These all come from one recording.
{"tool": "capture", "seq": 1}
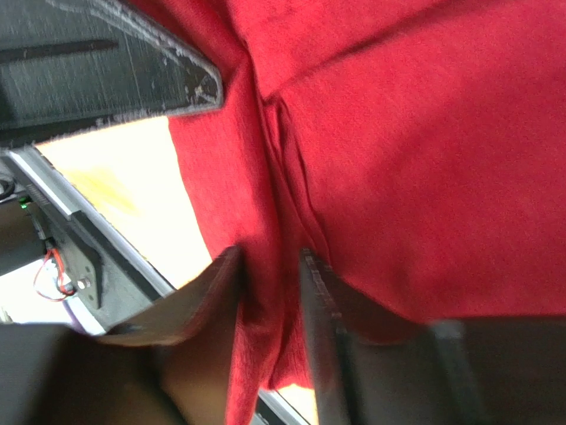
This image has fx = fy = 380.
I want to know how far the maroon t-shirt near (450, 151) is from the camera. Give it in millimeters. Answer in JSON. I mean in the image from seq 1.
{"result_mm": 103}
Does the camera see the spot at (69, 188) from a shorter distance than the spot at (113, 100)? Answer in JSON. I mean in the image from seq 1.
{"result": false}
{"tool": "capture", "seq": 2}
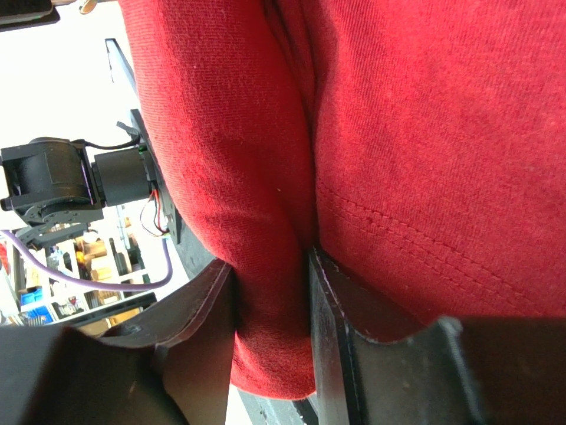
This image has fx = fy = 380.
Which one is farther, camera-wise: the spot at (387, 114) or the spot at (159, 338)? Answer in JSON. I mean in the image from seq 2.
{"result": "spot at (387, 114)"}
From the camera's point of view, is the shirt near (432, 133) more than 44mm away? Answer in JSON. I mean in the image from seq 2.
{"result": true}
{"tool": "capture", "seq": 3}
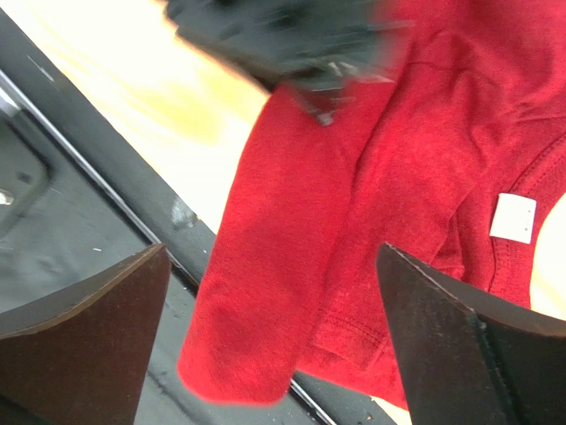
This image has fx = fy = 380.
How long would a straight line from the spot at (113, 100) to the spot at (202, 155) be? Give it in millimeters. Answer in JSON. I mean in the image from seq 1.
{"result_mm": 36}
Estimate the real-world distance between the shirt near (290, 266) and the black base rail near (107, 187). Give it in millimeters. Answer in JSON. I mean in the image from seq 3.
{"result_mm": 145}
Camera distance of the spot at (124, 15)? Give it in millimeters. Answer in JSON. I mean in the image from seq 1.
{"result_mm": 109}
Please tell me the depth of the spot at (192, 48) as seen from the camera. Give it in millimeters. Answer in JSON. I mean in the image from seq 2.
{"result_mm": 103}
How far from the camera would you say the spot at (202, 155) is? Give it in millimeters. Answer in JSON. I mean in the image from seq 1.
{"result_mm": 143}
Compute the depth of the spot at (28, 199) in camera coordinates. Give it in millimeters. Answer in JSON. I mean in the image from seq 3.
{"result_mm": 249}
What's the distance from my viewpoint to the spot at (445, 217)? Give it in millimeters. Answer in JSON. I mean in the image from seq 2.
{"result_mm": 99}
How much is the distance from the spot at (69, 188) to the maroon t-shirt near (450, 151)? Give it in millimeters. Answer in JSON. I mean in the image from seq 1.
{"result_mm": 328}
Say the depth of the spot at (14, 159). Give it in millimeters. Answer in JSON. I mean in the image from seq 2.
{"result_mm": 367}
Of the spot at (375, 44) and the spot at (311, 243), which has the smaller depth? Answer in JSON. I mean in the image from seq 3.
{"result": "spot at (375, 44)"}
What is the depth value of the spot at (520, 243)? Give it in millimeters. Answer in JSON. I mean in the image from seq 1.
{"result_mm": 100}
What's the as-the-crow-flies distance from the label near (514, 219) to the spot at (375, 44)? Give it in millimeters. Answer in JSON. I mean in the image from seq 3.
{"result_mm": 172}
